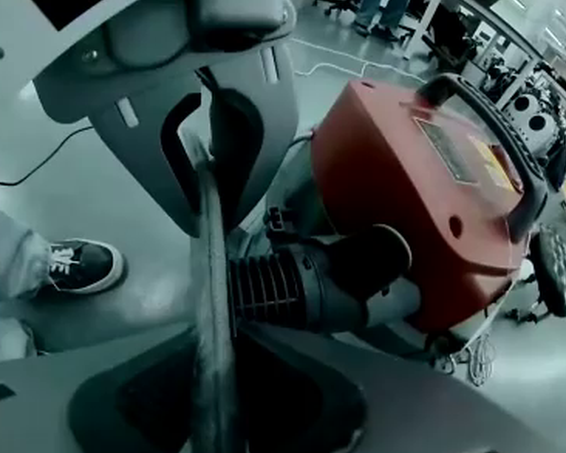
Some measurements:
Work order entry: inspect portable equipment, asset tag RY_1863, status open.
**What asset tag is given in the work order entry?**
RY_1863

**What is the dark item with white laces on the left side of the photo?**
A shoe

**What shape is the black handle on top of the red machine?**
The handle is a curved arch.

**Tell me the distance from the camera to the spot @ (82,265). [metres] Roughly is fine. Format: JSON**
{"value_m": 0.34}

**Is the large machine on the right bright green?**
No, the machine is red.

